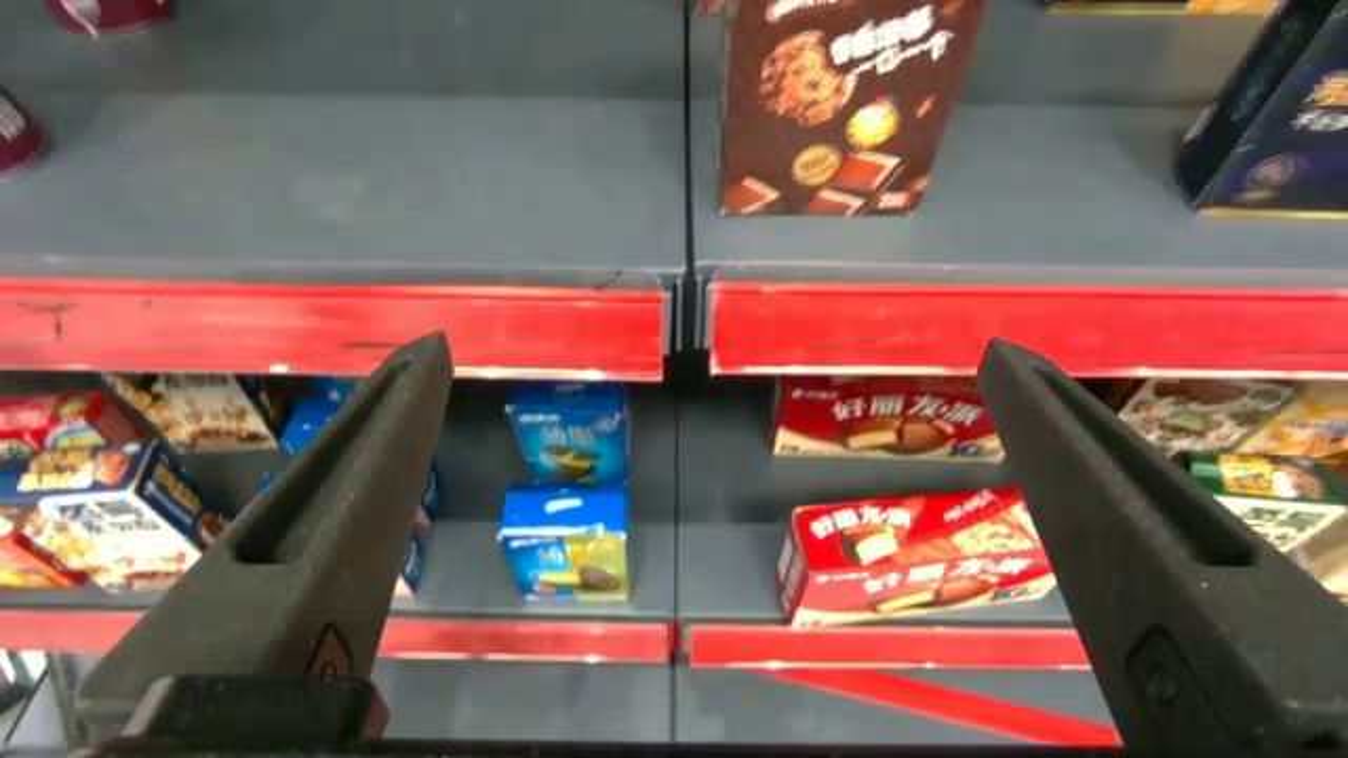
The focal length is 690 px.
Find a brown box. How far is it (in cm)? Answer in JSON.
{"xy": [845, 66], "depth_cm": 27.0}
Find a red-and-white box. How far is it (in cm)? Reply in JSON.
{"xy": [919, 554], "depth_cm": 57.8}
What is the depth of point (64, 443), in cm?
64.1
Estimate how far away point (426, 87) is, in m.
0.40
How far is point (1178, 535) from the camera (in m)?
0.08
